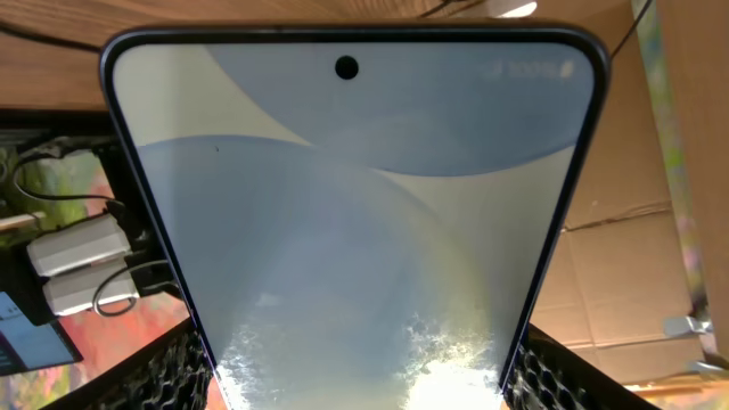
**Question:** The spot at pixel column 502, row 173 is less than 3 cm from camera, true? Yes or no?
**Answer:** No.

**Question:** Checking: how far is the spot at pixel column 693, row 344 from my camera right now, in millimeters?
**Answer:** 850

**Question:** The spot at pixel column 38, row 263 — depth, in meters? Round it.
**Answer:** 0.51

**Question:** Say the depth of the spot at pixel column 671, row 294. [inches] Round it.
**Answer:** 33

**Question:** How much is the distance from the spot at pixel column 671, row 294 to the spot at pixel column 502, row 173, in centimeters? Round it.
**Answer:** 105

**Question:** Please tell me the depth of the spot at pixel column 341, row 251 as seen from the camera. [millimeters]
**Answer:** 73

